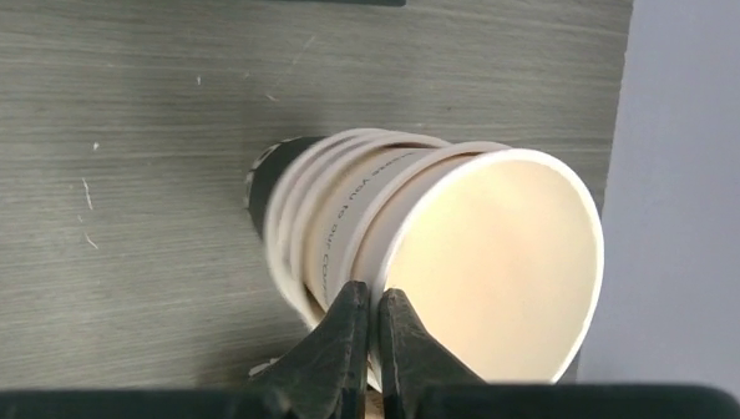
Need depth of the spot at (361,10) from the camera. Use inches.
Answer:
12.8 inches
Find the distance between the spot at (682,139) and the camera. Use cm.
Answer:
41.6 centimetres
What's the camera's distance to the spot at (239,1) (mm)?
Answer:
296 millimetres
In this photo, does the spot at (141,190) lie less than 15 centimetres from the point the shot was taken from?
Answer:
No
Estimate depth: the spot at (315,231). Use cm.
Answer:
18.7 centimetres
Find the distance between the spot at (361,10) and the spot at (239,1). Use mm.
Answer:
72 millimetres
